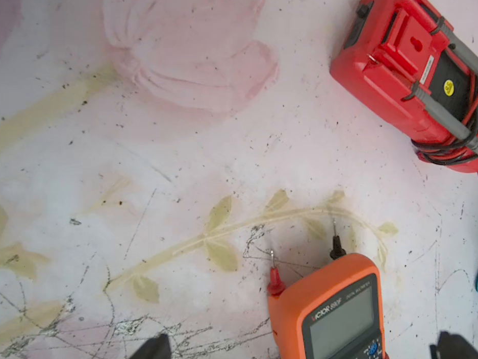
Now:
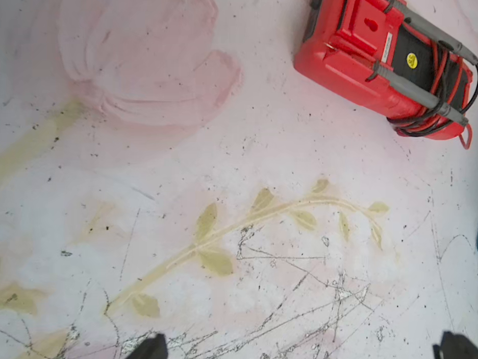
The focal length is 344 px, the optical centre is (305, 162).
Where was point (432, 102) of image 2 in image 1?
[463, 134]
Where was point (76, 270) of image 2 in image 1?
[82, 241]
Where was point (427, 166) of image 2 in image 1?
[441, 195]
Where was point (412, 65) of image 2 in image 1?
[449, 92]
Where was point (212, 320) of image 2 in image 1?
[208, 315]
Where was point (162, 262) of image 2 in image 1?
[169, 247]
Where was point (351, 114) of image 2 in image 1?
[376, 130]
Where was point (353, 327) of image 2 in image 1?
hidden
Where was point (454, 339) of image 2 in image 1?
on the gripper
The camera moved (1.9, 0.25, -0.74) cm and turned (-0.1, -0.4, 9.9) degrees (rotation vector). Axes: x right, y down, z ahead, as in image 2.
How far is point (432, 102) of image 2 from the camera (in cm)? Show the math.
Match in image 1: (463, 134)
Lens distortion: small
Without the rotation = (463, 134) rotated by (0.1, 0.4, -9.9) degrees = (459, 106)
Disparity in x = 459 - 432 = 27 px
Pixels from centre = 459 - 305 = 154 px
Depth = (focal length * move right - pixels from centre * move ahead) / disparity = (344 * 1.9 - 154 * (-0.74)) / 27 = (653.6 - (-113.96)) / 27 = 767.56 / 27 = 28.4 cm
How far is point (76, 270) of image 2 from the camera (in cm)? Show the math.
Match in image 1: (82, 241)
Lens distortion: small, but non-square pixels can throw off triangulation
Estimated depth: about 19.7 cm
